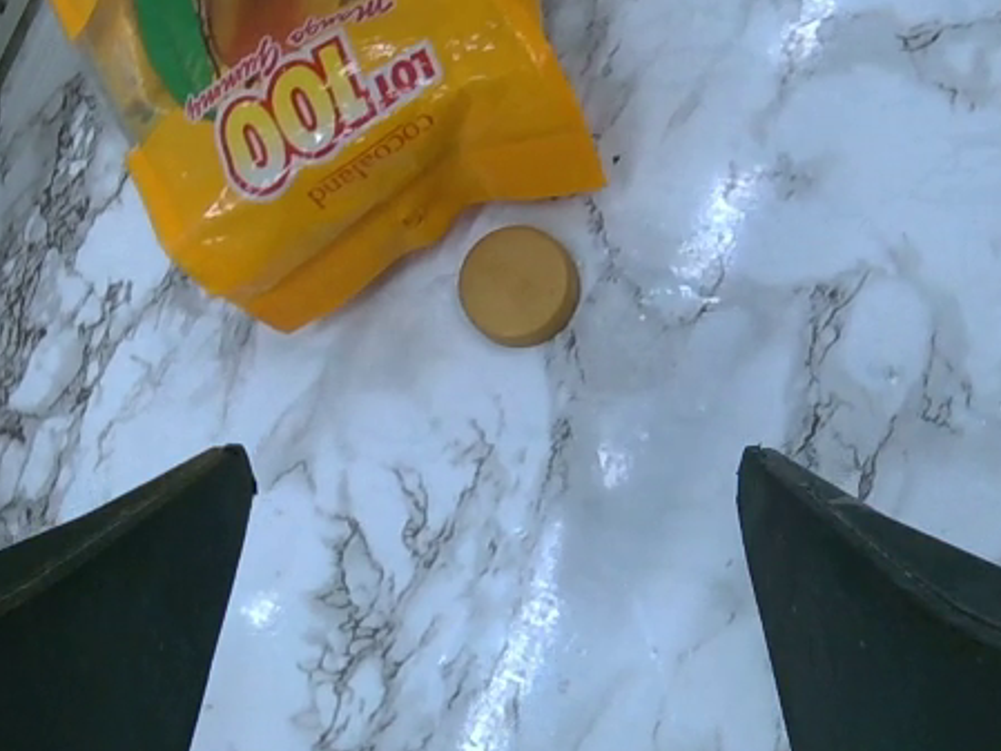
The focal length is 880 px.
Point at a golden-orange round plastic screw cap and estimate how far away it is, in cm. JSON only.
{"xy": [518, 281], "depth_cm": 29.0}
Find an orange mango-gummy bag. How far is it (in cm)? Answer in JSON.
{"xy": [306, 23], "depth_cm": 25.2}
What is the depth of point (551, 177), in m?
0.28
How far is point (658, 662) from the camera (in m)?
0.28
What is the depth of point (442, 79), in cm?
24.5
